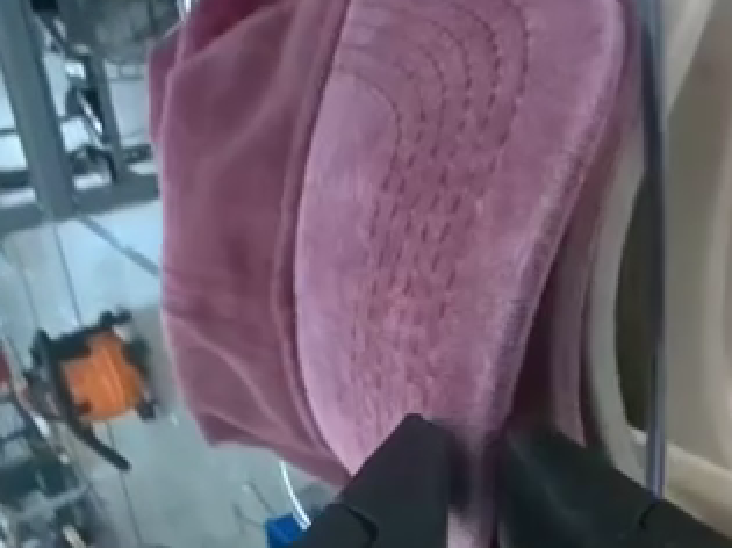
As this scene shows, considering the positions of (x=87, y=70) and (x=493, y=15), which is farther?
(x=87, y=70)

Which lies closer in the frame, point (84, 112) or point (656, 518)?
point (656, 518)

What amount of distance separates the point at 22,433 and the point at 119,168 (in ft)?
7.829

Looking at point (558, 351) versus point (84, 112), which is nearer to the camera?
point (558, 351)

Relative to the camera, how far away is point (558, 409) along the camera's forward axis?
11.4 centimetres

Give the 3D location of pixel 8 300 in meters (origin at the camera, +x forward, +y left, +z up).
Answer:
(4.385, 2.059, -0.156)

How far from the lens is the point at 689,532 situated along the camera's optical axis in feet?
0.215

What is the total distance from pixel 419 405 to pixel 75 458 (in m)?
4.794

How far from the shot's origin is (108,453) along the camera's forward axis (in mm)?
4338

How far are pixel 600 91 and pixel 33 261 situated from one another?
465.4 cm

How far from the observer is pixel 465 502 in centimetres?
10.6

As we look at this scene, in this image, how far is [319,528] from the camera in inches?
2.72

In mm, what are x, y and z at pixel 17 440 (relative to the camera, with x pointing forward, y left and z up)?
(4401, 2027, -969)

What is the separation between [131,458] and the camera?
4273mm

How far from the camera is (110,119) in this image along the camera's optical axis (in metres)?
2.685

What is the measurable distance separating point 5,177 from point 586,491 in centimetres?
298.4

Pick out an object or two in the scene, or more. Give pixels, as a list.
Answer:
- maroon hat [386, 221]

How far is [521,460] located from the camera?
0.086 m
